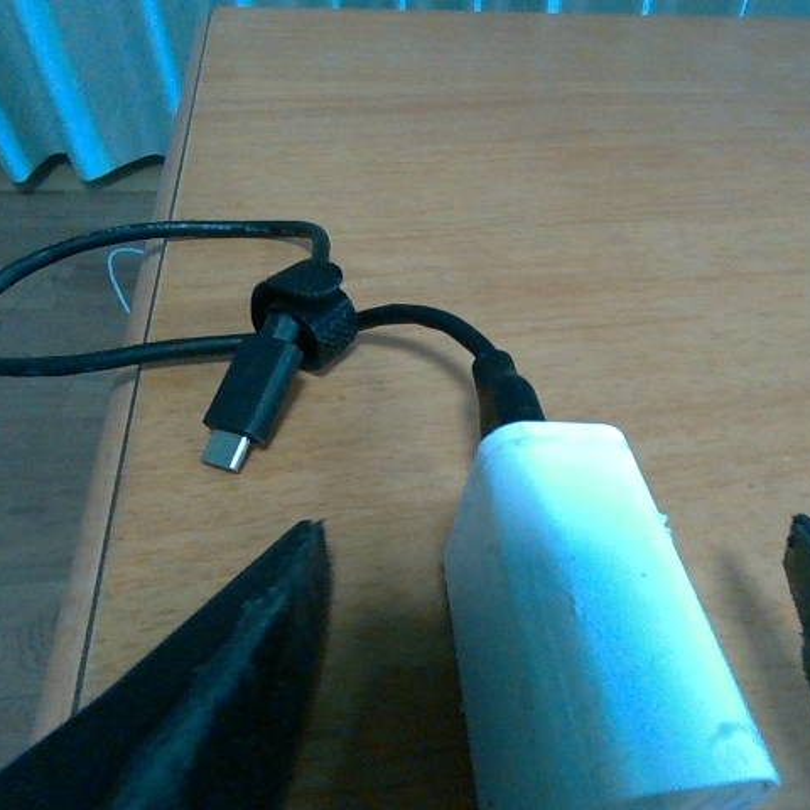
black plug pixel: (248, 407)
